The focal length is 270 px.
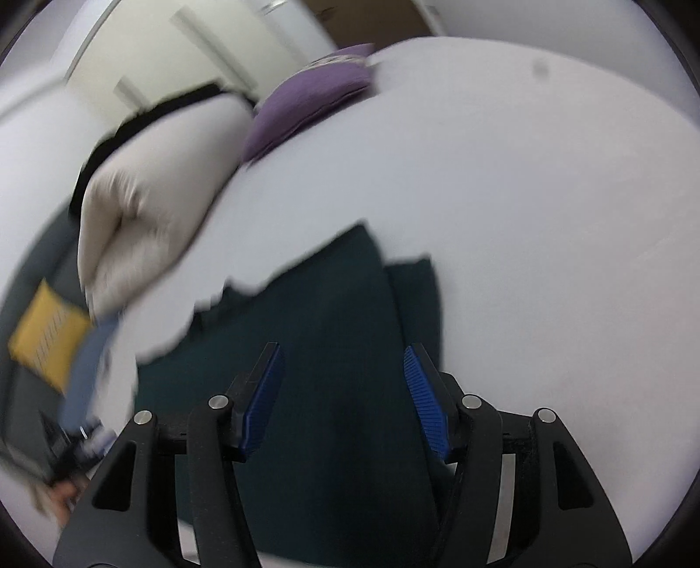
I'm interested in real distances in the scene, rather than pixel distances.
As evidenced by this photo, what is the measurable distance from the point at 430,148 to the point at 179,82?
7.439 ft

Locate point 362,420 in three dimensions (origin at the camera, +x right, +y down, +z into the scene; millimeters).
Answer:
(9, 68, 126)

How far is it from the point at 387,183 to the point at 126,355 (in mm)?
662

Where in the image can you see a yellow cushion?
[48,332]

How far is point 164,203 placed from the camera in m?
0.45

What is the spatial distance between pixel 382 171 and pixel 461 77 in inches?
9.56

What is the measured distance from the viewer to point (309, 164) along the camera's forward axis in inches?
15.01

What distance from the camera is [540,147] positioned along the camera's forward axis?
155 millimetres

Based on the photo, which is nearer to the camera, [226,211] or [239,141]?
[226,211]

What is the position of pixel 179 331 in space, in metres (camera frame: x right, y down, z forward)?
(-0.243, 0.066, 0.344)

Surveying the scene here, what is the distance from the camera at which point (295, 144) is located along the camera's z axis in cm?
48.6

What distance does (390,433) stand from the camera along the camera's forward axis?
0.12m

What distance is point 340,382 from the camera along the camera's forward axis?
0.14 meters

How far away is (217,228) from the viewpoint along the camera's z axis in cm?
47.7

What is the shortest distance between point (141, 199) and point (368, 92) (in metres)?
0.51

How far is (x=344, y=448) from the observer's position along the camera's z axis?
121mm

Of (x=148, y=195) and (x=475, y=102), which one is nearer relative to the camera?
(x=475, y=102)

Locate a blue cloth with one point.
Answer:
(87,367)

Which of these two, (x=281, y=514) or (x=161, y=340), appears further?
(x=161, y=340)
